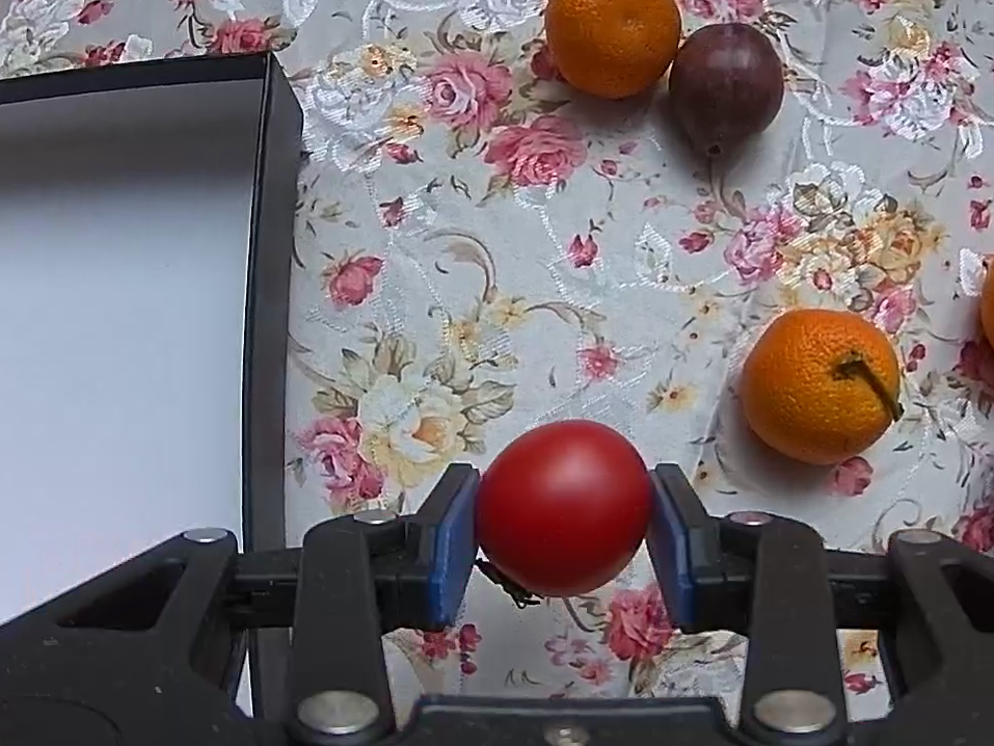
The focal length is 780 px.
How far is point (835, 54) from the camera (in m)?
0.242
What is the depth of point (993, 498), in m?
0.210
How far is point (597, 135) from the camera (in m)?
0.228
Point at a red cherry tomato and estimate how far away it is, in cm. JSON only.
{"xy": [564, 504], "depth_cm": 12.5}
